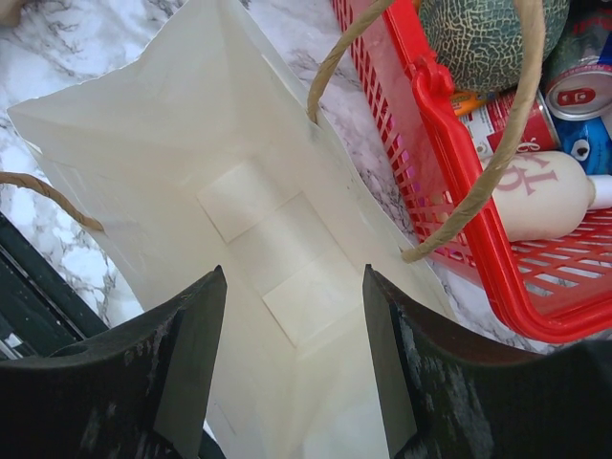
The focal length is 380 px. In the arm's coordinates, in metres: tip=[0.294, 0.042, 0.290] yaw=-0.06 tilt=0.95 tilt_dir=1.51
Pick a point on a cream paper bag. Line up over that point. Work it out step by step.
Cream paper bag: pixel (187, 112)
Where the gripper would land: (304, 268)
Error right in the picture ~ -0.071 m
Error up in the picture ~ 0.105 m
Picture right, in the arm's axes = (cos(yaw), sin(yaw)) = (cos(-0.06), sin(-0.06)) = (0.998, -0.060)
Picture up, in the arm's axes = (-sin(yaw), cos(yaw)) = (0.060, 0.998)
Move = error right * picture right + error up * picture up = -0.071 * (0.998, -0.060) + 0.105 * (0.060, 0.998) = (-0.065, 0.109) m
New position = tip + move = (0.294, 0.042) + (-0.065, 0.109) = (0.229, 0.151) m
Length of the move = sqrt((-0.065)**2 + 0.109**2) = 0.127 m
Already lined up (within 0.02 m)? 0.127 >= 0.02, so no
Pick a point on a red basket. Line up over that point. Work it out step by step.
Red basket: pixel (549, 287)
Where the gripper would land: (304, 268)
Error right in the picture ~ 0.152 m
Error up in the picture ~ -0.010 m
Picture right, in the arm's axes = (cos(yaw), sin(yaw)) = (cos(-0.06), sin(-0.06)) = (0.998, -0.060)
Picture up, in the arm's axes = (-sin(yaw), cos(yaw)) = (0.060, 0.998)
Move = error right * picture right + error up * picture up = 0.152 * (0.998, -0.060) + (-0.010) * (0.060, 0.998) = (0.151, -0.019) m
New position = tip + move = (0.294, 0.042) + (0.151, -0.019) = (0.445, 0.023) m
Length of the move = sqrt(0.151**2 + (-0.019)**2) = 0.152 m
Already lined up (within 0.02 m)? 0.152 >= 0.02, so no
